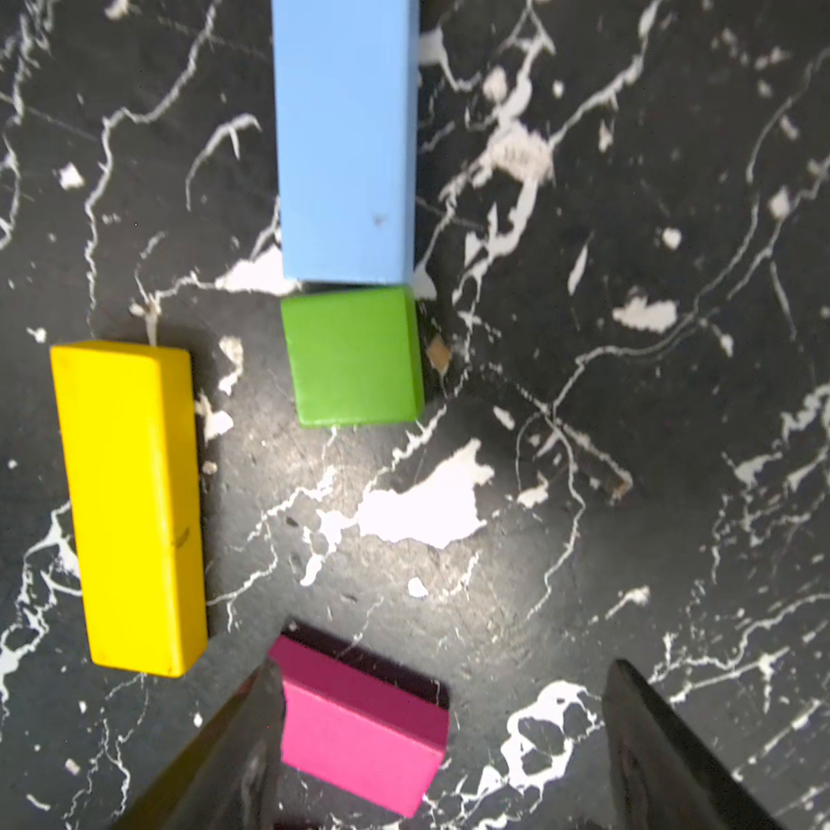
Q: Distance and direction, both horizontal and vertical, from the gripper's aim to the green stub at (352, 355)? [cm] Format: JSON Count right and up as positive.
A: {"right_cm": -2.3, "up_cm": 5.1}
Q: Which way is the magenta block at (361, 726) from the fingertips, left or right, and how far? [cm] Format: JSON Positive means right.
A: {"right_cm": -2.6}
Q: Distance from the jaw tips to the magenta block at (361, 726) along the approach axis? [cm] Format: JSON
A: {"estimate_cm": 2.2}
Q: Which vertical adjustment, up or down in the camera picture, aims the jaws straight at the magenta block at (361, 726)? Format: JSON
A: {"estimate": "down"}
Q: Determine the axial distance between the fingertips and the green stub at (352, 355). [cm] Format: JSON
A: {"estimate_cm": 4.3}
